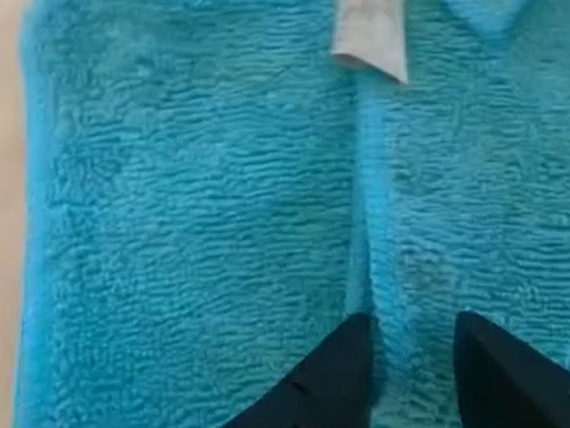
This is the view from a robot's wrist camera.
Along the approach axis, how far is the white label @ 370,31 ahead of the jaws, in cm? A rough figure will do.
4 centimeters

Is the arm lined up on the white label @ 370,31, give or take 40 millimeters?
no

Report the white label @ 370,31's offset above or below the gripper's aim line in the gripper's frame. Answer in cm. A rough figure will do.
up: 6 centimeters

